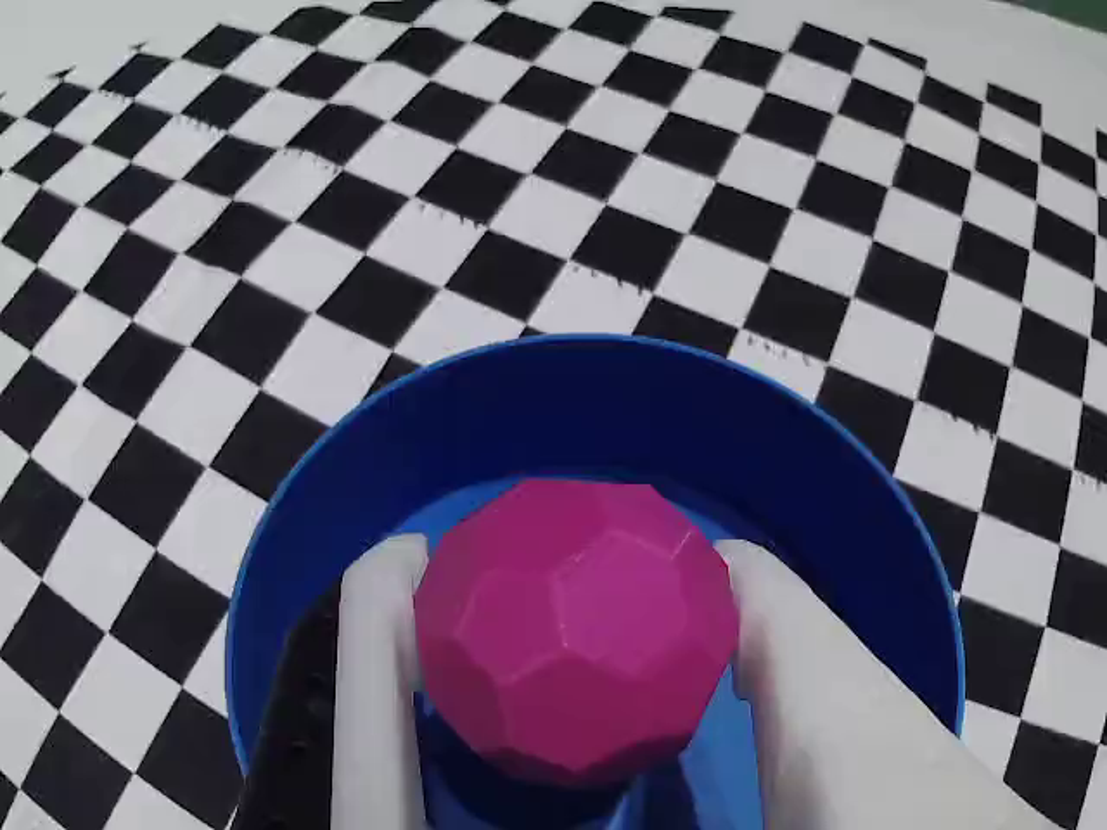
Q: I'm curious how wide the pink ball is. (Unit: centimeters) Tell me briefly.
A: Just about 3.5 centimeters.
